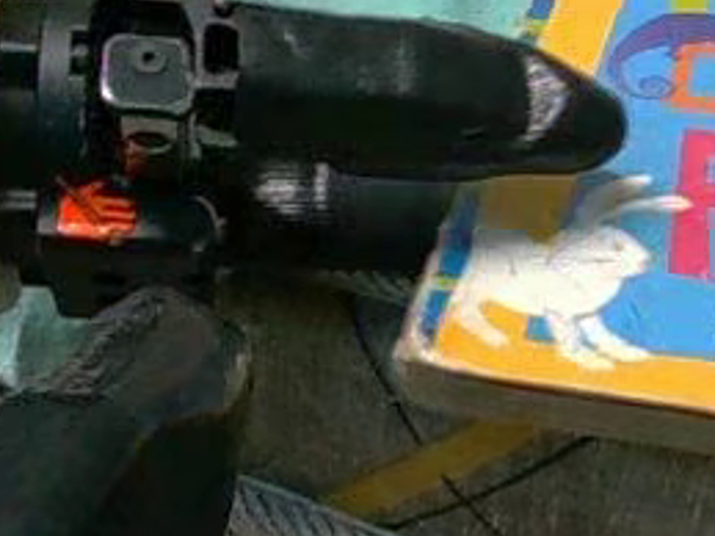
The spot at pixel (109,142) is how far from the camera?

Measured from the camera, the spot at pixel (109,142) is 18.4cm away.

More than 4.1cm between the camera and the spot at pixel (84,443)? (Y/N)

Y.

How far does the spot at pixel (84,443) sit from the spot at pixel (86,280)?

As the crow flies, the spot at pixel (86,280) to the spot at pixel (84,443) is 12.6cm.

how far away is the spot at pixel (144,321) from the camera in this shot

The range from the camera to the spot at pixel (144,321) is 9.0cm.

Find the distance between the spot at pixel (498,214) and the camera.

Looking through the camera, the spot at pixel (498,214) is about 20.8cm away.

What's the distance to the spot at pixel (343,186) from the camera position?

Looking through the camera, the spot at pixel (343,186) is about 21.3cm away.

